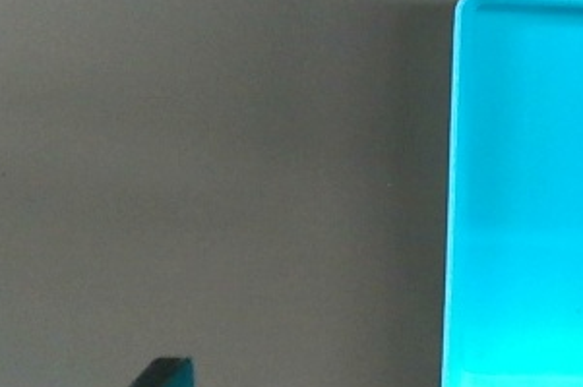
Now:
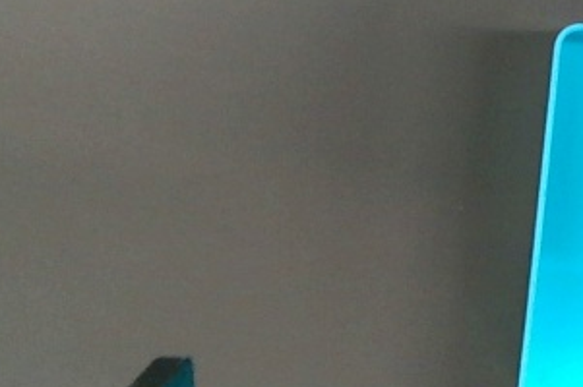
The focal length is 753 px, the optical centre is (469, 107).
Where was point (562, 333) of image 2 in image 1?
[494, 307]
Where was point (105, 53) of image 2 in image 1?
[16, 44]
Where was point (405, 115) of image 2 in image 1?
[321, 92]
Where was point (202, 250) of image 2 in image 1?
[126, 239]
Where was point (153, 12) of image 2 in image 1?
[62, 0]
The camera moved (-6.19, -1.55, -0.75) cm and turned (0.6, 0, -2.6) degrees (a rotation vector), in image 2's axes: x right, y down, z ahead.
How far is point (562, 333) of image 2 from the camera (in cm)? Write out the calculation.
Match in image 1: (494, 307)
Lens distortion: small
With the camera's turn undone = (494, 307) rotated by (-0.6, 0, 2.6) degrees = (485, 316)
Parallax in x = 485 - 562 = -77 px
Pixels from centre = 485 - 469 = 16 px
Depth = (focal length * move right - pixels from centre * move ahead) / parallax = (753 * (-6.19) - 16 * (-0.75)) / (-77) = (-4661.07 - (-12)) / (-77) = -4649.07 / (-77) = 60.4 cm
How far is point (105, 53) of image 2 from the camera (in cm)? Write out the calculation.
Match in image 1: (16, 44)
Lens distortion: too large to triangulate
Depth by eye ~ 56.3 cm
